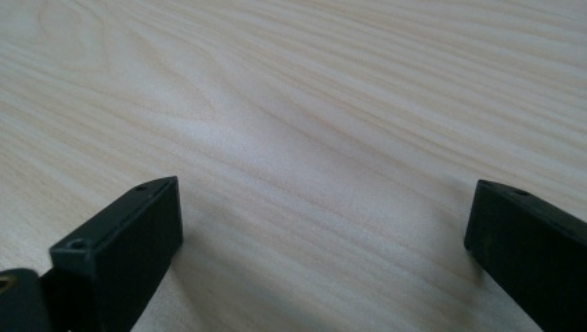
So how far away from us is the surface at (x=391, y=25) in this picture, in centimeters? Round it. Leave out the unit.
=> 14
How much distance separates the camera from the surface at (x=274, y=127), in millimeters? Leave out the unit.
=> 117
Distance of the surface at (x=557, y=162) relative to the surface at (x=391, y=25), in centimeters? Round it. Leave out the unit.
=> 9
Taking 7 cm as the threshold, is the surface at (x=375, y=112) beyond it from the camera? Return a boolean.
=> True
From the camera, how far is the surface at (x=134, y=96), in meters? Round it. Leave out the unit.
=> 0.12
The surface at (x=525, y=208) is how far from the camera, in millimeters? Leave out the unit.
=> 66
